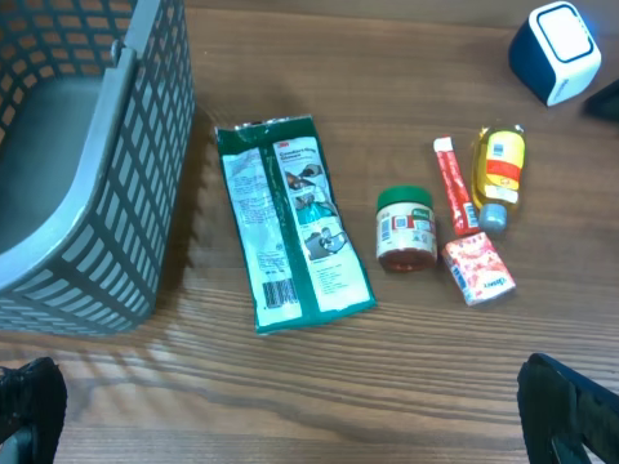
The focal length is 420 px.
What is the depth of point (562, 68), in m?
0.584
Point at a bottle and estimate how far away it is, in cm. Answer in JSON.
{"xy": [499, 147], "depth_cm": 54.0}
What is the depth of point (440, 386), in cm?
44.9
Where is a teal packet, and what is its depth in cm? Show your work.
Location: (304, 268)
Endpoints: (239, 233), (337, 212)
Span in pixels = √((337 - 239)² + (233 - 212)²) = 100 px
Physical span ≈ 12.3 cm
Distance = focal length · physical span / span in pixels = 420 · 12.3 / 100 = 51.7 cm
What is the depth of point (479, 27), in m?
0.710
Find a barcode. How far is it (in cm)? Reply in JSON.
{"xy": [279, 290], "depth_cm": 47.4}
